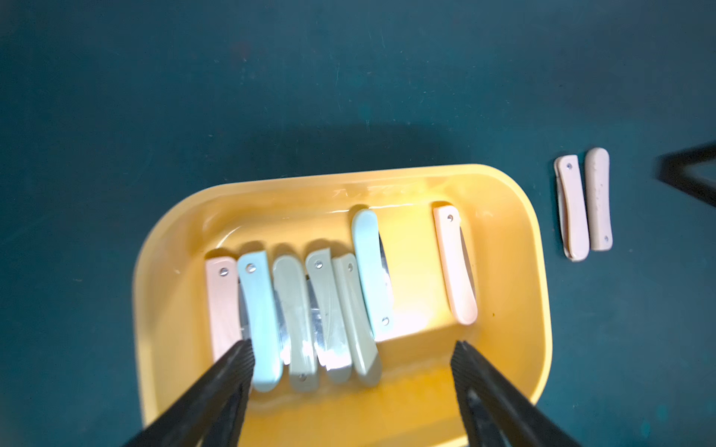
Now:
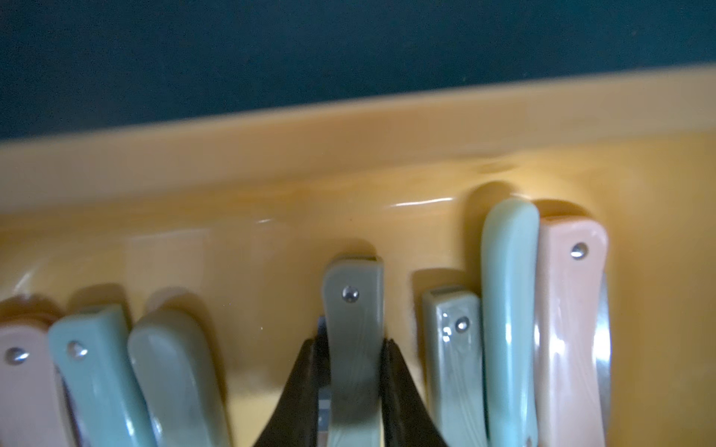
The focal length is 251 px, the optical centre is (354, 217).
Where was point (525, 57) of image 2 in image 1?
[435, 157]
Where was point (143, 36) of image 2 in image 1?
[299, 144]
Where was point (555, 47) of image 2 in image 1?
[445, 154]
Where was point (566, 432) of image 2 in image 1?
[465, 304]
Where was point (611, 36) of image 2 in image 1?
[463, 151]
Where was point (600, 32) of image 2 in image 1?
[459, 150]
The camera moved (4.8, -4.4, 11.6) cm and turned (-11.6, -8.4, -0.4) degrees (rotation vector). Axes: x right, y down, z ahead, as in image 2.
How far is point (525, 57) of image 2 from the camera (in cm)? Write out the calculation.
In image 1: (435, 157)
Lens distortion: small, but non-square pixels can throw off triangulation
Depth by eye ≈ 8.0 cm
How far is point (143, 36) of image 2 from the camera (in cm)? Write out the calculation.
In image 1: (299, 144)
Lens distortion: small, but non-square pixels can throw off triangulation
Depth by eye ≈ 7.5 cm
